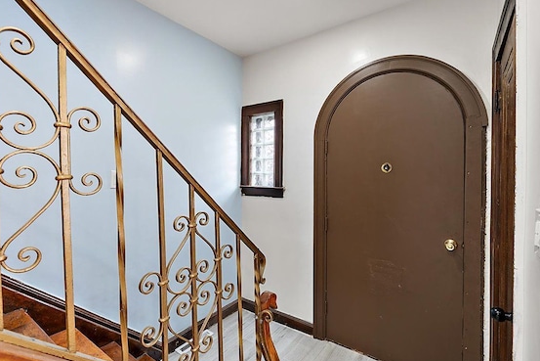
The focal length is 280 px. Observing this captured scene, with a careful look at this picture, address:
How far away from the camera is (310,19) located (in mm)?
2133

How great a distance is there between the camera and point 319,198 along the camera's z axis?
2312 mm

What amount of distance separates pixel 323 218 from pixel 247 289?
1.17 m

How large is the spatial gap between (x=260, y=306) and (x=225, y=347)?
3.96 feet

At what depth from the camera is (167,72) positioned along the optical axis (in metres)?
2.13

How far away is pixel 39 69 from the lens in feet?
4.86

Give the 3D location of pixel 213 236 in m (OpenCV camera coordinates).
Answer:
(-0.52, 0.51, 2.55)

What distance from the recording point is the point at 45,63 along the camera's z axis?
150cm

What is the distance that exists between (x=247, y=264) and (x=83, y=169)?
1767mm

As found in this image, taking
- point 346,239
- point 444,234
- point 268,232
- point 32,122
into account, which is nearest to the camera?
point 32,122

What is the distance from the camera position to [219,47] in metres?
2.57

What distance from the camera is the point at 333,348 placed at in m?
2.23

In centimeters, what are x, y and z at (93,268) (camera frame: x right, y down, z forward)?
(-112, 56, 173)

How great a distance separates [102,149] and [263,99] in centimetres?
149

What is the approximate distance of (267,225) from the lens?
2.67 meters

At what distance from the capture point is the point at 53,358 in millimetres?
596

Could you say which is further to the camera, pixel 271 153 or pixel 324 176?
pixel 271 153

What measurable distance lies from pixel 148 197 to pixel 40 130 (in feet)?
2.48

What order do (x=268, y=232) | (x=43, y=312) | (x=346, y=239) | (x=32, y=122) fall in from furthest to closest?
(x=268, y=232), (x=346, y=239), (x=43, y=312), (x=32, y=122)

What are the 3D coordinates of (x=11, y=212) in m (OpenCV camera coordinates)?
(-1.35, 0.17, 1.40)

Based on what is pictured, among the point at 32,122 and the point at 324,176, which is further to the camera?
the point at 324,176

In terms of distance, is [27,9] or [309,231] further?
[309,231]

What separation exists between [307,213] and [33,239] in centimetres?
185
